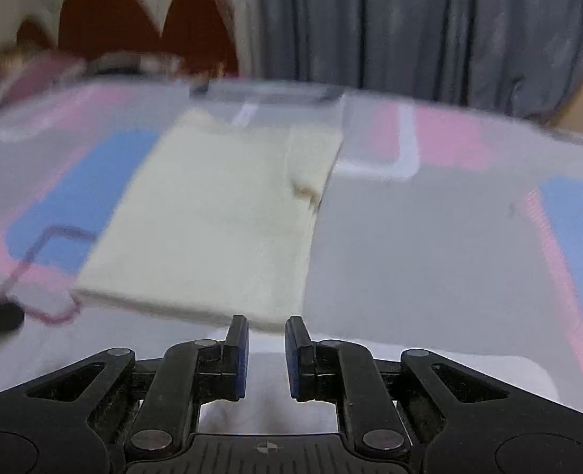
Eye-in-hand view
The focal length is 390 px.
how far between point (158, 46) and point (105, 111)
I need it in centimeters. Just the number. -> 107.5
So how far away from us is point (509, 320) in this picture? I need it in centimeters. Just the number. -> 26.0
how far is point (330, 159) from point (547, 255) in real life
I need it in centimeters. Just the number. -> 24.7
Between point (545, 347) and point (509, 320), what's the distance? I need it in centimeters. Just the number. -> 3.7
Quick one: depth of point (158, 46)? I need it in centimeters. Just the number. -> 142.6
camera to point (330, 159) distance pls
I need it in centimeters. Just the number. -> 41.7
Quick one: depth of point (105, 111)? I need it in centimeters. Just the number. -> 56.4
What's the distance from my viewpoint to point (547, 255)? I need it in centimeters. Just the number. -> 30.6
